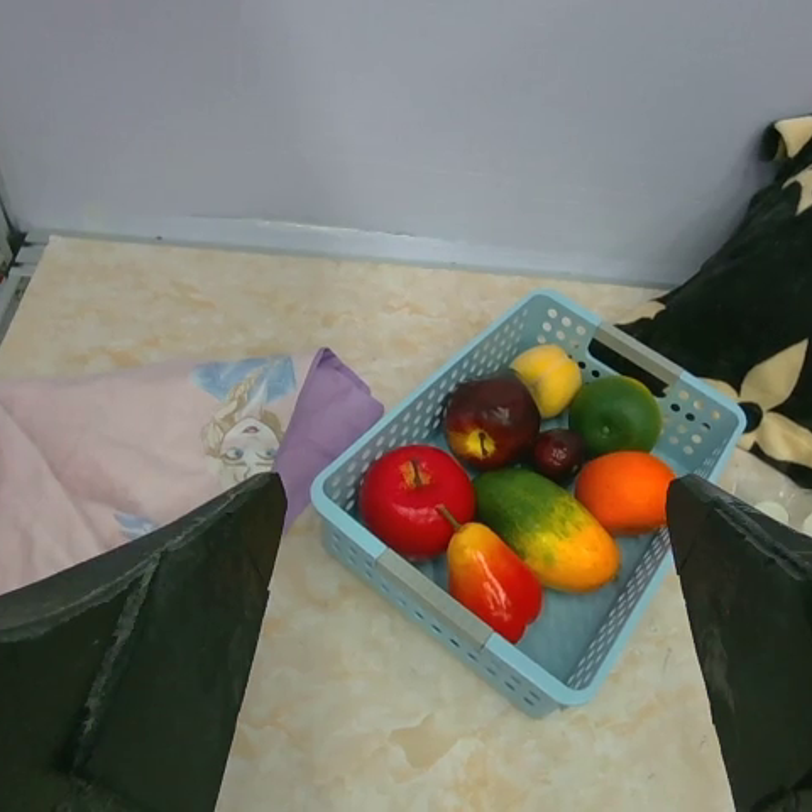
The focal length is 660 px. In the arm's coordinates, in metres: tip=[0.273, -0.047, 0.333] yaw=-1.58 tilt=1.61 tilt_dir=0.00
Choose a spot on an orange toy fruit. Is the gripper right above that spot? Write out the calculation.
Orange toy fruit: at (623, 486)
Going straight down, the gripper lands at: (372, 801)
Offset right in the picture: about 0.153 m
Offset up in the picture: about 0.194 m
Picture right, in the arm's axes = (cos(yaw), sin(yaw)) = (cos(-1.58), sin(-1.58)) = (-0.009, -1.000)
Picture up, in the arm's axes = (-sin(yaw), cos(yaw)) = (1.000, -0.009)
Move = offset right * picture right + offset up * picture up = 0.153 * (-0.009, -1.000) + 0.194 * (1.000, -0.009) = (0.193, -0.155) m
Target = tip + move = (0.273, -0.047) + (0.193, -0.155) = (0.466, -0.202) m
Length of the move = sqrt(0.193^2 + (-0.155)^2) = 0.248 m
Lined up (within 0.02 m)? 0.248 >= 0.02, so no
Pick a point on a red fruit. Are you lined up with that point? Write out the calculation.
Red fruit: at (413, 481)
Going straight down, the gripper lands at: (372, 801)
Offset right in the picture: about 0.002 m
Offset up in the picture: about 0.175 m
Picture right, in the arm's axes = (cos(yaw), sin(yaw)) = (cos(-1.58), sin(-1.58)) = (-0.009, -1.000)
Picture up, in the arm's axes = (-sin(yaw), cos(yaw)) = (1.000, -0.009)
Move = offset right * picture right + offset up * picture up = 0.002 * (-0.009, -1.000) + 0.175 * (1.000, -0.009) = (0.175, -0.004) m
Target = tip + move = (0.273, -0.047) + (0.175, -0.004) = (0.448, -0.051) m
Length of the move = sqrt(0.175^2 + (-0.004)^2) = 0.175 m
Lined up (within 0.02 m)? 0.175 >= 0.02, so no
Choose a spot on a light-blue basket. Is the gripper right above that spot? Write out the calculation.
Light-blue basket: at (528, 675)
Going straight down, the gripper lands at: (372, 801)
Offset right in the picture: about 0.075 m
Offset up in the picture: about 0.049 m
Picture right, in the arm's axes = (cos(yaw), sin(yaw)) = (cos(-1.58), sin(-1.58)) = (-0.009, -1.000)
Picture up, in the arm's axes = (-sin(yaw), cos(yaw)) = (1.000, -0.009)
Move = offset right * picture right + offset up * picture up = 0.075 * (-0.009, -1.000) + 0.049 * (1.000, -0.009) = (0.048, -0.075) m
Target = tip + move = (0.273, -0.047) + (0.048, -0.075) = (0.321, -0.122) m
Length of the move = sqrt(0.048^2 + (-0.075)^2) = 0.089 m
Lined up (within 0.02 m)? 0.089 >= 0.02, so no
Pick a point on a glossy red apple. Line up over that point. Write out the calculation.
Glossy red apple: at (491, 415)
Going straight down, the gripper lands at: (372, 801)
Offset right in the picture: about 0.057 m
Offset up in the picture: about 0.246 m
Picture right, in the arm's axes = (cos(yaw), sin(yaw)) = (cos(-1.58), sin(-1.58)) = (-0.009, -1.000)
Picture up, in the arm's axes = (-sin(yaw), cos(yaw)) = (1.000, -0.009)
Move = offset right * picture right + offset up * picture up = 0.057 * (-0.009, -1.000) + 0.246 * (1.000, -0.009) = (0.245, -0.059) m
Target = tip + move = (0.273, -0.047) + (0.245, -0.059) = (0.518, -0.106) m
Length of the move = sqrt(0.245^2 + (-0.059)^2) = 0.252 m
Lined up before the move (within 0.02 m)? 0.252 >= 0.02, so no
